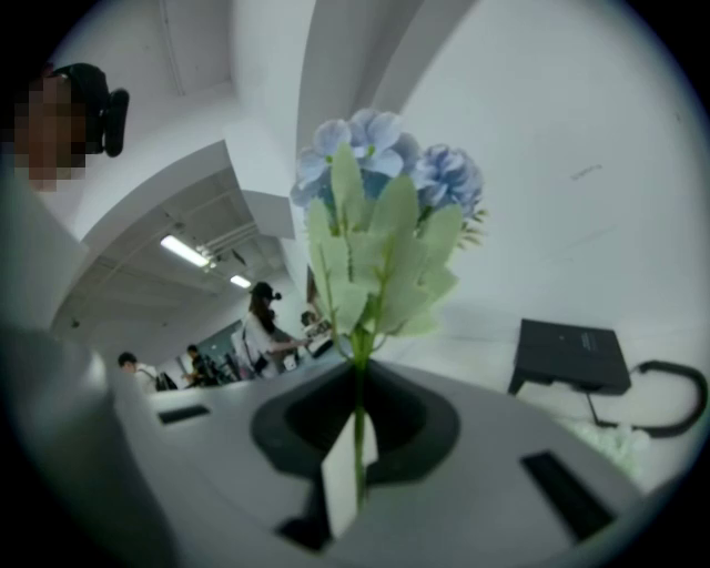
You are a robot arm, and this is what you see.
- farther from camera (pixel x=439, y=312 vs pixel x=204, y=260): Pixel x=204, y=260
- the blue flower at pixel x=384, y=166 or pixel x=206, y=324 farther away: Pixel x=206, y=324
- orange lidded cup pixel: Not found
- pixel x=224, y=254 range from camera: 290.0 centimetres
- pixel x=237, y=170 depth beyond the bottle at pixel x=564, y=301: Not in view
